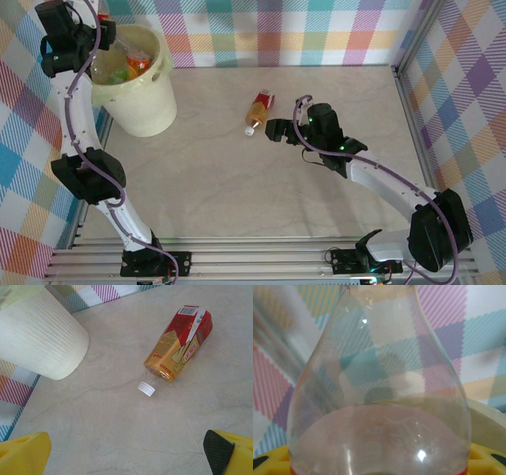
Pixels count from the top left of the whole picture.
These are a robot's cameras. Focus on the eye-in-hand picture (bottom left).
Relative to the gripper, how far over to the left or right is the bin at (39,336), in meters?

0.221 m to the left, more or less.

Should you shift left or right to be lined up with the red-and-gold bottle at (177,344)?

Hmm, right.

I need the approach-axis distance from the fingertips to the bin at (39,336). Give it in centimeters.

33.4 cm ahead.

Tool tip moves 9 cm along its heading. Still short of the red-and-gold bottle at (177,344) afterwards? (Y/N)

Y

